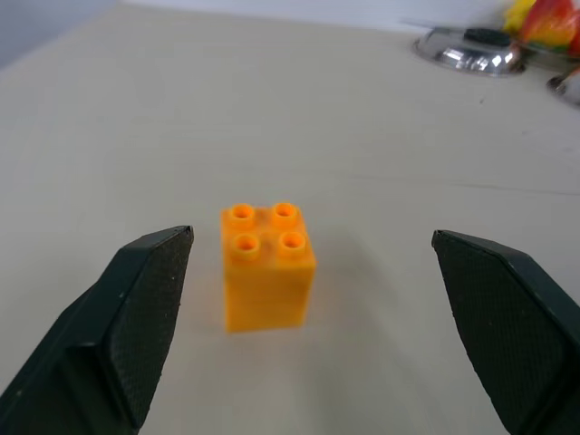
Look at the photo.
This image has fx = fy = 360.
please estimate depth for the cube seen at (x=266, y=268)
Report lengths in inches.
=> Approximately 4.8 in
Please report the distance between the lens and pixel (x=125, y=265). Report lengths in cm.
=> Approximately 7.0 cm
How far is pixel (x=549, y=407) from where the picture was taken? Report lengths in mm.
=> Approximately 61 mm
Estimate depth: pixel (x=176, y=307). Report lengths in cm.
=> Approximately 8.8 cm
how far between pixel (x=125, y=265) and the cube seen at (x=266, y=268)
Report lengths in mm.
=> Approximately 59 mm
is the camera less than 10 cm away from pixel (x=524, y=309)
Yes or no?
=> Yes
